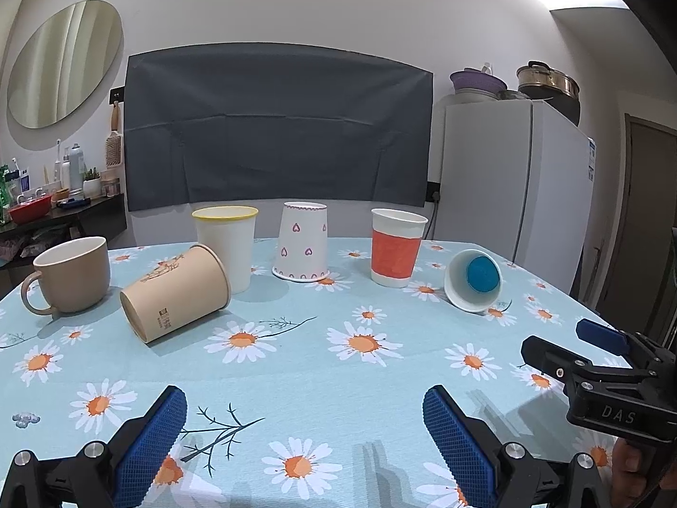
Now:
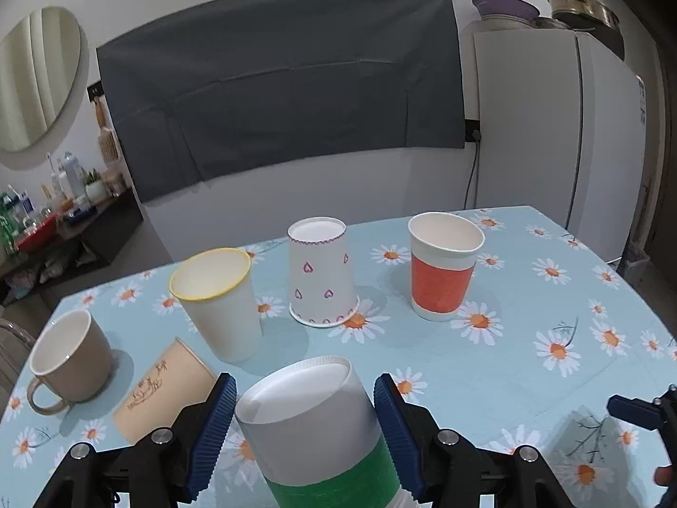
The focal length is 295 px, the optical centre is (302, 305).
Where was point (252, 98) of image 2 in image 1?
[248, 137]
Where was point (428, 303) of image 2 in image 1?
[385, 269]
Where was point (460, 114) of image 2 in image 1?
[423, 177]
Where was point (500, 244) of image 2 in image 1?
[445, 258]
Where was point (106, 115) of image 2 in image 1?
[119, 120]
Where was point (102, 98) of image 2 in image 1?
[121, 104]
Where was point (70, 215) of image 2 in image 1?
[64, 202]
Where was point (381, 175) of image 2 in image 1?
[346, 224]
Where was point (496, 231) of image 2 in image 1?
[443, 252]
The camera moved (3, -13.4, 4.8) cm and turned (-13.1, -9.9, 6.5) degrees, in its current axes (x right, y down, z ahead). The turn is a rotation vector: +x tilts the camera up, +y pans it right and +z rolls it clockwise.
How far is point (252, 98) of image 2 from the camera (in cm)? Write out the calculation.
Same point in image 1: (248, 137)
Lens distortion: too large to triangulate
Estimated depth: about 69.7 cm
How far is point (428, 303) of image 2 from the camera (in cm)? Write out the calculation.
Same point in image 1: (385, 269)
Lens distortion: too large to triangulate
Estimated depth: about 26.6 cm
